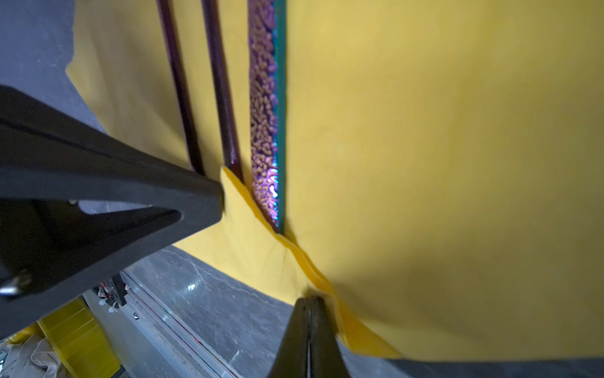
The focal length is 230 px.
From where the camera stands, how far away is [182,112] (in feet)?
0.319

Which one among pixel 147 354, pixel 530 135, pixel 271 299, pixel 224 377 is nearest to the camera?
pixel 530 135

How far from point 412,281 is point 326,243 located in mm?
28

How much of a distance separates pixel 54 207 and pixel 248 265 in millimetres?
76

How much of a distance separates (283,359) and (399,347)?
0.040 m

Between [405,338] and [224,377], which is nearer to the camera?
[405,338]

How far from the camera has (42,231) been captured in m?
0.083

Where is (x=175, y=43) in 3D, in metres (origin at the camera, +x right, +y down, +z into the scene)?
(-0.047, -0.051, 0.085)

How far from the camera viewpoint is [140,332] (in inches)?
13.93

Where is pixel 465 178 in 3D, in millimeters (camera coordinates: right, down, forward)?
(36, -2, 49)

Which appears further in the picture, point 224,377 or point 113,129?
point 224,377

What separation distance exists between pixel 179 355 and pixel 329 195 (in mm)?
302

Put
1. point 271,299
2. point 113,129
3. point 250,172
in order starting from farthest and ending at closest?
point 113,129 → point 271,299 → point 250,172

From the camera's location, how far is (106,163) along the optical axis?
2.98 inches

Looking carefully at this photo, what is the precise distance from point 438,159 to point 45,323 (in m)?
0.915

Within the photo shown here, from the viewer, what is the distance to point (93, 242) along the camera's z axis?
3.56 inches

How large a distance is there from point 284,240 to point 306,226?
1.2 cm

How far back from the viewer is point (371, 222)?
66 mm

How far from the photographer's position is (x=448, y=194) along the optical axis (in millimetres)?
52

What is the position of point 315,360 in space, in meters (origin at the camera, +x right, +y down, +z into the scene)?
(0.004, 0.044, 0.065)

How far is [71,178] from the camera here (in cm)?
6.7

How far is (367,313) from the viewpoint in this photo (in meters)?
0.079

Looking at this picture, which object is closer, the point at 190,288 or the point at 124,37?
the point at 124,37
